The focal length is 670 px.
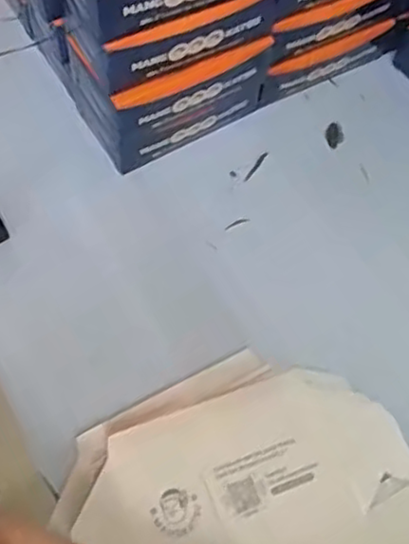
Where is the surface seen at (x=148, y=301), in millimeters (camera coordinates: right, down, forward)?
(-57, 28, 681)

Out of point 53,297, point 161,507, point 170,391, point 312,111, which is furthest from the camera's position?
point 312,111

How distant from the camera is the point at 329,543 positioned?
0.550 meters

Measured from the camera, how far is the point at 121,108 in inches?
23.12

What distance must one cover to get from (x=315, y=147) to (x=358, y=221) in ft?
0.306

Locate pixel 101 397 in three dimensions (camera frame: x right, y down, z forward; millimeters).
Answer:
(-103, 121, 674)

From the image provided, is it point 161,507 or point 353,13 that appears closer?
point 161,507

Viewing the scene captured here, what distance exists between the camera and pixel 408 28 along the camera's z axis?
0.745 metres

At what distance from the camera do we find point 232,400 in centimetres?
56.7

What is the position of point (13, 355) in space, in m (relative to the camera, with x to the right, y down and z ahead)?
(-0.187, 0.080, 0.659)

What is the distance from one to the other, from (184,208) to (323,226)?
0.153 m

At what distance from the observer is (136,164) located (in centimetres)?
69.8

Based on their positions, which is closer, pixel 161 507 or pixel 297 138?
pixel 161 507

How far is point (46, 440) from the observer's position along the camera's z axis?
2.158 ft

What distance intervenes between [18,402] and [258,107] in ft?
1.316

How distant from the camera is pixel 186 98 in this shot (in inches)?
24.68

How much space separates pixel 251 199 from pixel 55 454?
1.036 feet

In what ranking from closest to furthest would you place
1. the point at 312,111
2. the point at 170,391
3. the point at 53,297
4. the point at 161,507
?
the point at 161,507
the point at 170,391
the point at 53,297
the point at 312,111

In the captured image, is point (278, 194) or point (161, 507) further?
point (278, 194)

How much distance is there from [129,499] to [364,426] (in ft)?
0.653

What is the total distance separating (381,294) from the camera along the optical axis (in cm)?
74.8

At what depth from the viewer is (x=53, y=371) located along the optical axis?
66.7cm

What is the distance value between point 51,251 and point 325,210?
0.962ft
